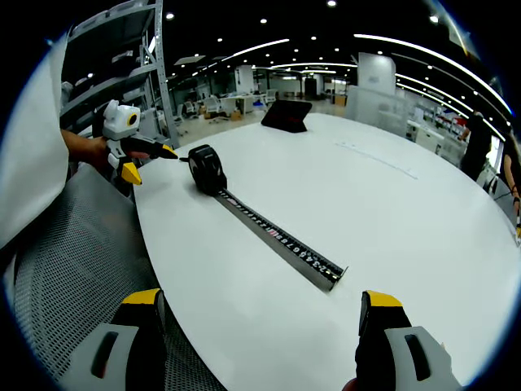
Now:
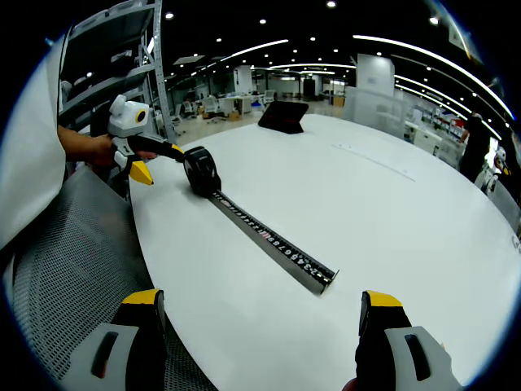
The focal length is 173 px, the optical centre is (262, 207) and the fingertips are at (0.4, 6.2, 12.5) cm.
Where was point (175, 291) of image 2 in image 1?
[179, 289]
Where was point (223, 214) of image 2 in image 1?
[229, 212]
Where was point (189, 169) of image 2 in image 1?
[194, 167]
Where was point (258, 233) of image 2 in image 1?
[266, 231]
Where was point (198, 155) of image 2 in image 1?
[203, 154]
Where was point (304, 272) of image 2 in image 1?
[312, 269]
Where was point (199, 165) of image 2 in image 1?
[204, 163]
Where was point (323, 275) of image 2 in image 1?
[332, 272]
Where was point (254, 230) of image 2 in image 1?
[261, 228]
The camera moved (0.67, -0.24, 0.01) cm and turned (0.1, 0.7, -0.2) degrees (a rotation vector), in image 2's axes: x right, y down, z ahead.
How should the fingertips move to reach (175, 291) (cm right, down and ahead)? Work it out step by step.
Match in image 1: (179, 289)
Lens distortion: too large to triangulate
Estimated depth ≈ 16.6 cm
Right of the camera ≈ -10.2 cm
Down from the camera ≈ 9.8 cm
From the fingertips = (right, down, depth) − fingertips = (-10.2, 9.8, 16.6) − (0.4, 6.2, 12.5) = (-10.6, 3.6, 4.1) cm
Is that point where the fingertips would close? no
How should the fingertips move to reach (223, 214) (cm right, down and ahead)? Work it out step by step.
Match in image 1: (229, 212)
Lens distortion: small
With the camera's turn undone = (229, 212) rotated by (-0.1, -0.7, 0.2) degrees = (227, 212)
Shift in x = 227 − 223 = 4 px, too small to triangulate
Estimated depth ≈ 26.1 cm
Right of the camera = (x − centre x) × depth ÷ focal length = (223 − 262) × 26.1 ÷ 173 = -5.9 cm
Down from the camera = (y − centre y) × depth ÷ focal length = (214 − 207) × 26.1 ÷ 173 = 1.1 cm
From the fingertips = (right, down, depth) − fingertips = (-5.9, 1.1, 26.1) − (0.4, 6.2, 12.5) = (-6.3, -5.1, 13.6) cm
Is that point where the fingertips would close? no
